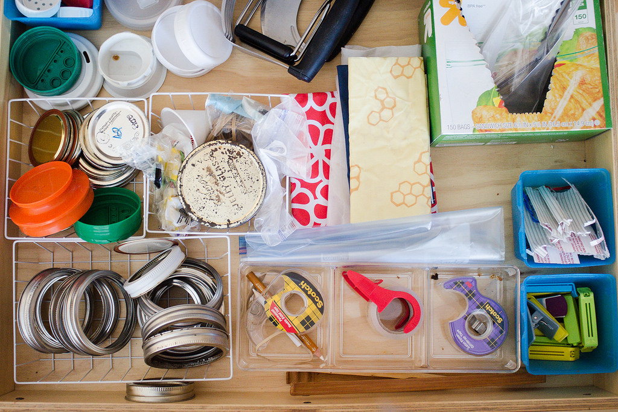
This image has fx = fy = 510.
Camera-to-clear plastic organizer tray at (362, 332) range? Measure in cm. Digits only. 54
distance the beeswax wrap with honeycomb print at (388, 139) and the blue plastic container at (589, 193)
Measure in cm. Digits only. 24
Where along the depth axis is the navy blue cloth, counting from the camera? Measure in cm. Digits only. 57
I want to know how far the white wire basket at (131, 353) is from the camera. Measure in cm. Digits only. 56
